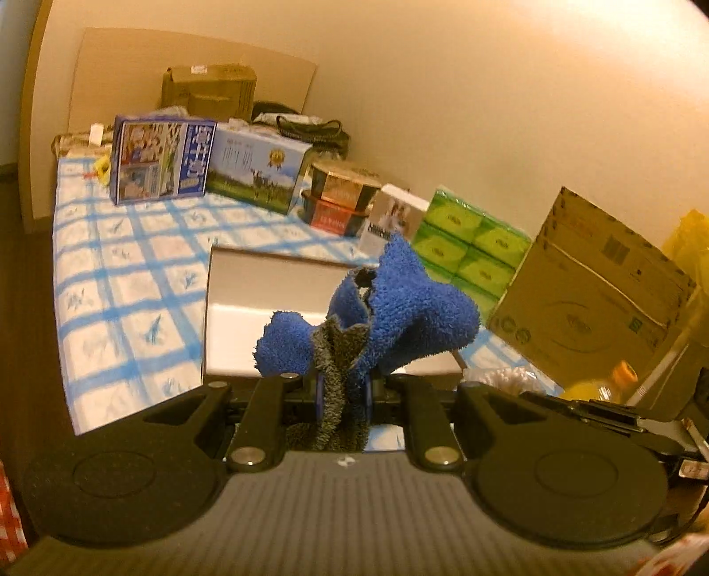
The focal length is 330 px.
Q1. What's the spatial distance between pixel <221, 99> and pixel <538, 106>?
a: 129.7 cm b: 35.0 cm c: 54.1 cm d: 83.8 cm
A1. a

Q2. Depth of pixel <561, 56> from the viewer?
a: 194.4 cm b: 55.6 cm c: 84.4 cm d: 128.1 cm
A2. c

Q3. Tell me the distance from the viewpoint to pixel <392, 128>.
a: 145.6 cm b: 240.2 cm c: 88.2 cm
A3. a

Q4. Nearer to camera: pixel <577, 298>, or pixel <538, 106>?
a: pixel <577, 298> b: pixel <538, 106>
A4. a

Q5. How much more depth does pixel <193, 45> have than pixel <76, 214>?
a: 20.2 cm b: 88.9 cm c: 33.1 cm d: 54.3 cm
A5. d

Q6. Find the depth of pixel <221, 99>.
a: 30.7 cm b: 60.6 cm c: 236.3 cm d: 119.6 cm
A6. d

